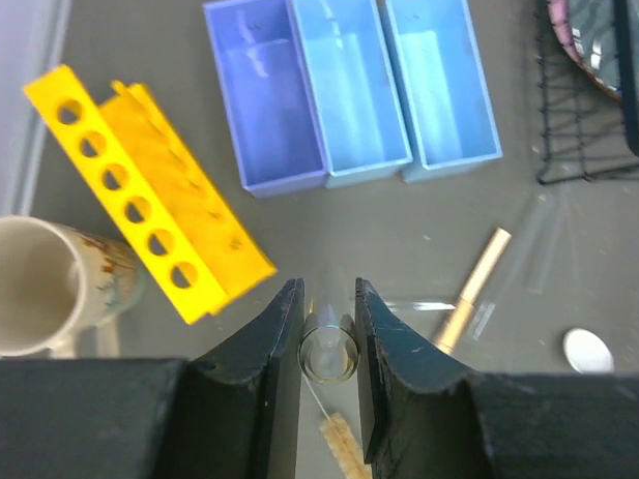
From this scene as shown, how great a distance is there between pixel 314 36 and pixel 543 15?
0.868 ft

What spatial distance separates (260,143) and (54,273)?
0.749 feet

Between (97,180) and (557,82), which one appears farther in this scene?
(557,82)

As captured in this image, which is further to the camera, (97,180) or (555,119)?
(555,119)

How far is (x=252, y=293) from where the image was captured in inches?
16.31

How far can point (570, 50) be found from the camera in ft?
1.362

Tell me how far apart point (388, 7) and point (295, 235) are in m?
0.233

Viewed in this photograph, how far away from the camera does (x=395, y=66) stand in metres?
0.377

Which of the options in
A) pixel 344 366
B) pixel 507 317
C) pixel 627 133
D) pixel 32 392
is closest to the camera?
pixel 32 392

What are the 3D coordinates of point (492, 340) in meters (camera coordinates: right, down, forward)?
(0.184, 0.108, 0.425)

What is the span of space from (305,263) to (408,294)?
113mm

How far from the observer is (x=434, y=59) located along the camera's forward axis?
0.437m

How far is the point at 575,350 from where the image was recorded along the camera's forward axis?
0.419m

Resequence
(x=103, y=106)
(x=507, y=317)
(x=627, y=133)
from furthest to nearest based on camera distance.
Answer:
(x=507, y=317)
(x=103, y=106)
(x=627, y=133)

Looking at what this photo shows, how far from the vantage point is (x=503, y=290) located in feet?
1.406

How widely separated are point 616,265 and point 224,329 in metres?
0.432

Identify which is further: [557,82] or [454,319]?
[557,82]

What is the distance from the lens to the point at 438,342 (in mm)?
409

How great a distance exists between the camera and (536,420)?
0.101 feet

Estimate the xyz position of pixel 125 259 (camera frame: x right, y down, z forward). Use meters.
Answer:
(-0.171, 0.017, 0.360)

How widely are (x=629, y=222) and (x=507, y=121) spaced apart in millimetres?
178

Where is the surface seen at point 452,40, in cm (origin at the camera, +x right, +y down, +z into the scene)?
(13.4, -20.1, 40.3)

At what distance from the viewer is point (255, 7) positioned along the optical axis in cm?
36.5
